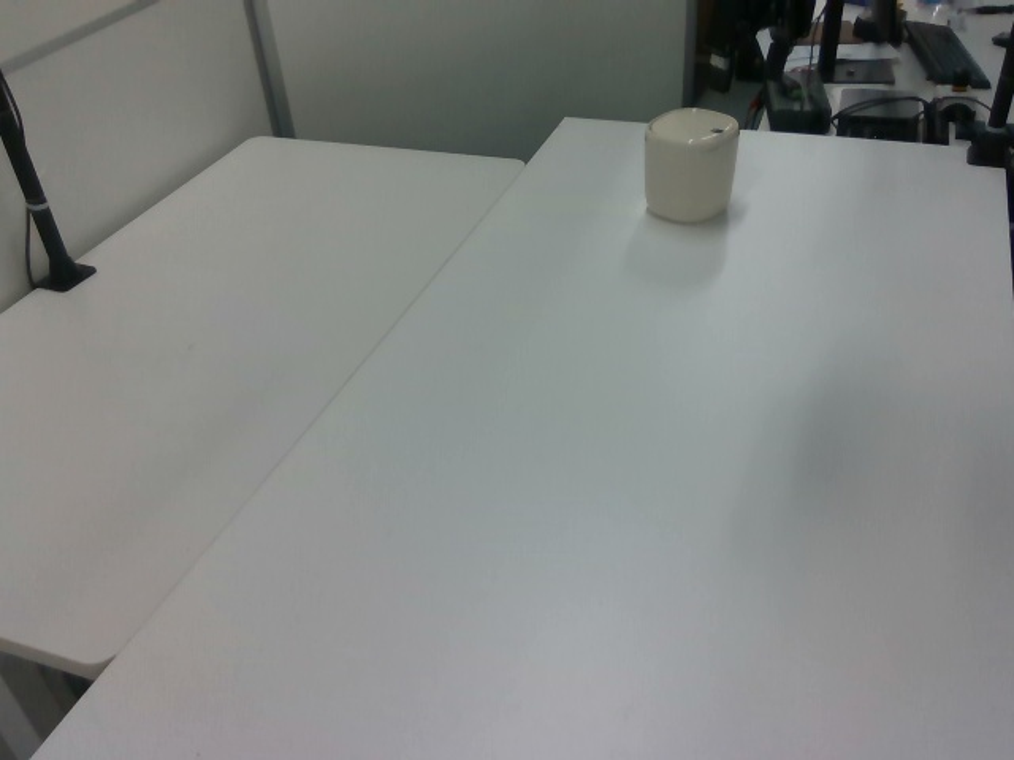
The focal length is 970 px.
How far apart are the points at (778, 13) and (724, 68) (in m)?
0.08
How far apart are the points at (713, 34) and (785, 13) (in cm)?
8.5
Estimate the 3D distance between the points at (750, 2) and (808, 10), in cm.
10.3
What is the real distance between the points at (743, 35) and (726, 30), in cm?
3.0
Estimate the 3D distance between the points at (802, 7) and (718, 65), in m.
0.12
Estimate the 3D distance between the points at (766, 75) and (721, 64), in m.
0.10
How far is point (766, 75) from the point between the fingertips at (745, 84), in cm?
4.4
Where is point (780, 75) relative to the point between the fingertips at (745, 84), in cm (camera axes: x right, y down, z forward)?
4.1, -1.5, 1.4
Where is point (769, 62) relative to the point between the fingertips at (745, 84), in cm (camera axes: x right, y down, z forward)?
3.1, -3.0, 2.0
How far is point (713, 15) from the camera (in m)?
0.96
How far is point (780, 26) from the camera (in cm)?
101.7
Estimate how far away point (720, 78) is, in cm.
99.2
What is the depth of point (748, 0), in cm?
95.6
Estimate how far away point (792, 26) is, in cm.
100.9
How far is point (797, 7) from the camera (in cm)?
102.7
